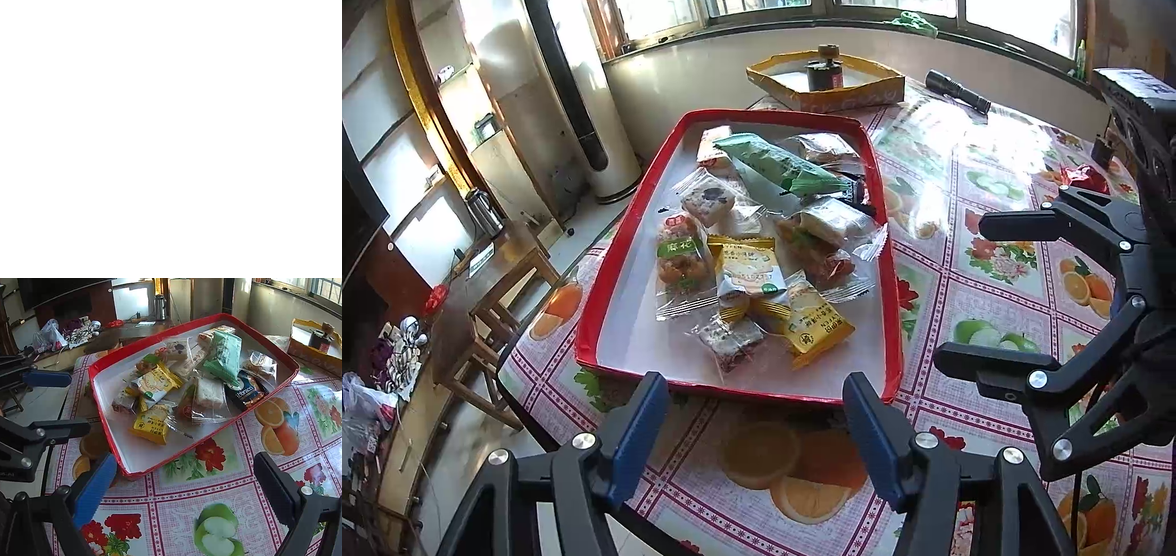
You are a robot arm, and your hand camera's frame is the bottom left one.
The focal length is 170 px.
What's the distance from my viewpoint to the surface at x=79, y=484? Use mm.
It's 76 millimetres away.

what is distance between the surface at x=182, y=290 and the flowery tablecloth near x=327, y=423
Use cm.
205.3 centimetres or so.

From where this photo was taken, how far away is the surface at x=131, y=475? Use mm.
Its depth is about 165 millimetres.

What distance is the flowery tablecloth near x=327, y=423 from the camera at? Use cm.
Close to 20.1 centimetres.

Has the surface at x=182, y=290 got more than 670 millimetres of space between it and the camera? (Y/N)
Y

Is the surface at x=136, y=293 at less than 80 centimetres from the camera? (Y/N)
N

